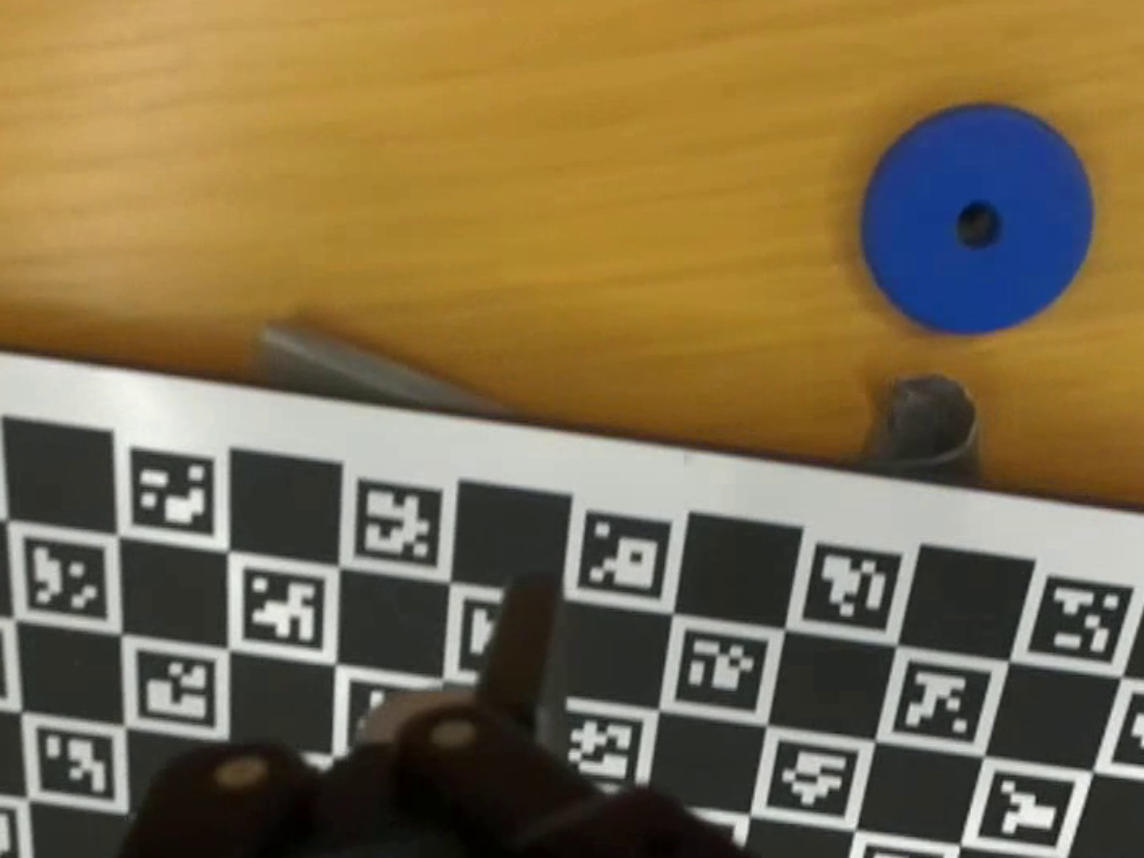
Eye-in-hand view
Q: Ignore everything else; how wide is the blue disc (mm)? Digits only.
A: 38
